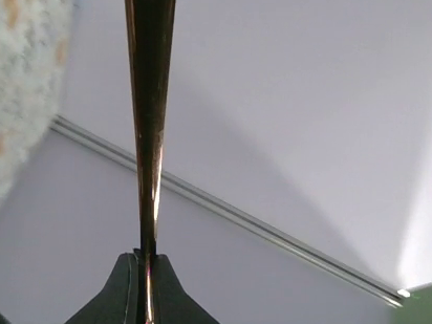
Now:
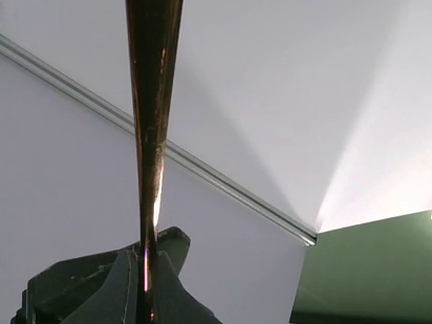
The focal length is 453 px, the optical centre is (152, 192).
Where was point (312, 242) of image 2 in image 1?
[399, 303]
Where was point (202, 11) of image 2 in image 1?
[246, 77]
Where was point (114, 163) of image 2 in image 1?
[178, 230]
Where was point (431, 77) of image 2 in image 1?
out of view
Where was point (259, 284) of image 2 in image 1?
out of view
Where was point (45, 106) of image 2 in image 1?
[109, 181]
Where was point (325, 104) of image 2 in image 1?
[384, 153]
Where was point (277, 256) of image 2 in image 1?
[359, 319]
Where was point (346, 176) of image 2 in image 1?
[422, 227]
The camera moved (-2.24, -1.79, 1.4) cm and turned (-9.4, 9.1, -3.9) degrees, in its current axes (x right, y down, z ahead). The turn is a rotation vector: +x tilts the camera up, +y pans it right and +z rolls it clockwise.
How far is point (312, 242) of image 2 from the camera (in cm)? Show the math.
In image 1: (399, 303)
Lens distortion: small
Corrected for the turn = (399, 303) rotated by (9.4, -9.1, 3.9) degrees = (302, 234)
Parallax in x = 302 − 312 = -10 px
Pixels from centre = 302 − 152 = 150 px
Depth = (focal length × move right − pixels from centre × move ahead) ÷ parallax = (453 × (-2.24) − 150 × 1.4) ÷ (-10) = (-1014.72 − 210) ÷ (-10) = -1224.72 ÷ (-10) = 122.5 cm
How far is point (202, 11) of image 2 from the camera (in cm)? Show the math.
In image 1: (246, 77)
Lens distortion: small
Corrected for the turn = (246, 77) rotated by (9.4, -9.1, 3.9) degrees = (186, 2)
Parallax in x = 186 − 202 = -16 px
Pixels from centre = 186 − 152 = 34 px
Depth = (focal length × move right − pixels from centre × move ahead) ÷ parallax = (453 × (-2.24) − 34 × 1.4) ÷ (-16) = (-1014.72 − 47.6) ÷ (-16) = -1062.32 ÷ (-16) = 66.4 cm
